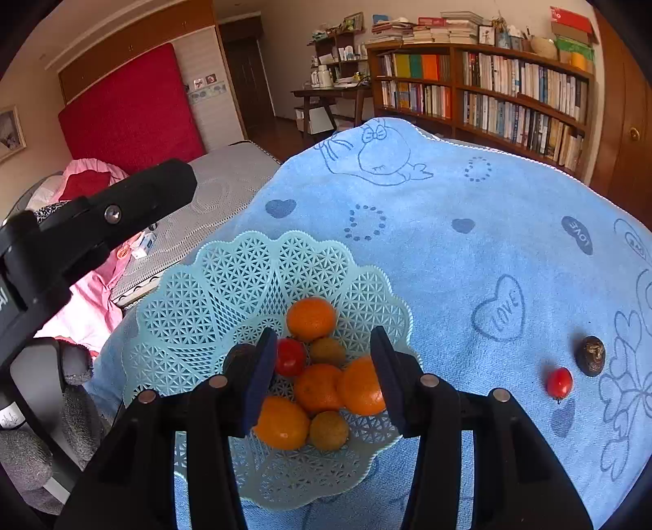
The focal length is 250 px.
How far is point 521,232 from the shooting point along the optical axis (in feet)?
0.81

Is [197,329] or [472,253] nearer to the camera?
[197,329]

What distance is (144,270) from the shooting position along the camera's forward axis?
0.92 metres

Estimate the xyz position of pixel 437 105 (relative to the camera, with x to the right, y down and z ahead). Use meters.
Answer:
(0.736, -1.053, 1.241)

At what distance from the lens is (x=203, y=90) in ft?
7.95

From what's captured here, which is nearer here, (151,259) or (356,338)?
(356,338)

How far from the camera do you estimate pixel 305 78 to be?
112.63 inches

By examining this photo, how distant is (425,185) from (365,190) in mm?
104

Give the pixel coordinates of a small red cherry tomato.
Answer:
(559, 383)

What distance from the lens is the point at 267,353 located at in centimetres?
10.2

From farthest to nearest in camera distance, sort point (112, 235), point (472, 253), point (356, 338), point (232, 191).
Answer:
point (232, 191)
point (472, 253)
point (356, 338)
point (112, 235)

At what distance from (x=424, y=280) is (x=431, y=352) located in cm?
7.6

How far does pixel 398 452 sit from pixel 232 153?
2232 mm

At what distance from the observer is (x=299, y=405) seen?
0.500ft

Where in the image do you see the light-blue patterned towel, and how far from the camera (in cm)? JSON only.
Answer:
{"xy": [468, 252], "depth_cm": 24.4}

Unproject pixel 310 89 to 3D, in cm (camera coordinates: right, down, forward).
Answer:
(-13.8, -187.9, 214.1)

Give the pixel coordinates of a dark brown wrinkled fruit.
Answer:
[590, 355]

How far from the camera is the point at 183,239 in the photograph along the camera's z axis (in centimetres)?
102.0

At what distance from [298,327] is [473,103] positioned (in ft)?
5.08

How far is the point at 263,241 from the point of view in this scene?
0.733 ft
